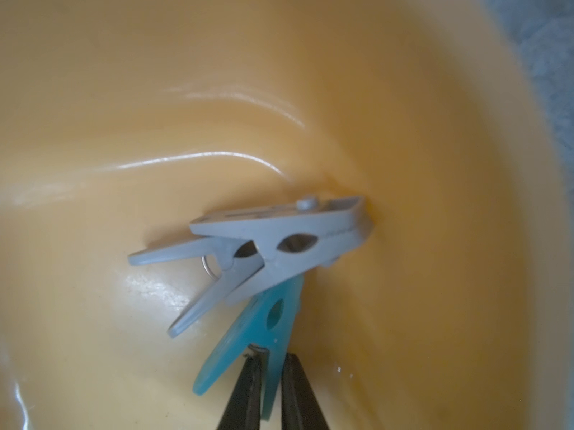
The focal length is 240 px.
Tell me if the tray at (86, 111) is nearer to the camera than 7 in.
yes
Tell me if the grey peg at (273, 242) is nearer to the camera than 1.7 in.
no
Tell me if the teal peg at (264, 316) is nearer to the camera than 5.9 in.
yes
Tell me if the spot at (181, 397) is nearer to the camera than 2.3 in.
no
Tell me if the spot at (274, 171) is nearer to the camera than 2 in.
no
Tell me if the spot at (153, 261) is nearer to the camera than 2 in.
no
